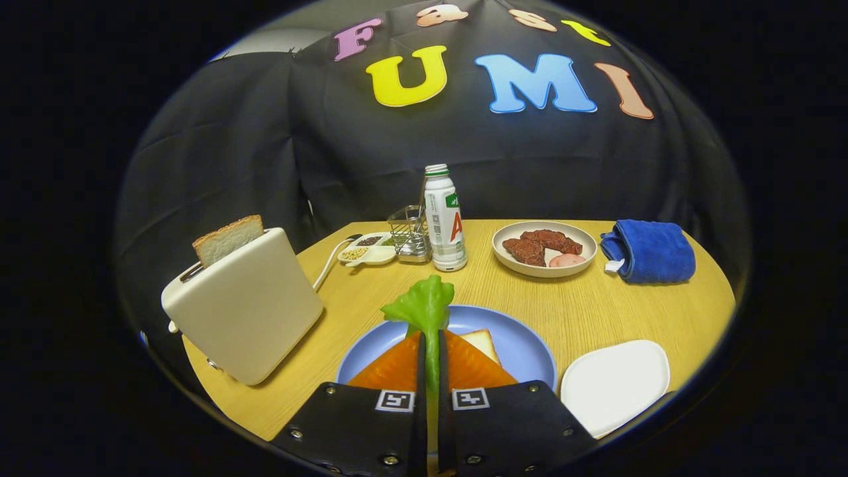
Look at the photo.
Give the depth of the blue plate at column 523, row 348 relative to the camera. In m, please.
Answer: Around 0.180m
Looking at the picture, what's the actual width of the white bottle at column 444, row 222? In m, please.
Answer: Around 0.055m
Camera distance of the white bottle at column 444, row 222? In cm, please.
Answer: Around 34.8cm
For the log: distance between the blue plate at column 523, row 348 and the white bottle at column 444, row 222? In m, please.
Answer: Around 0.242m
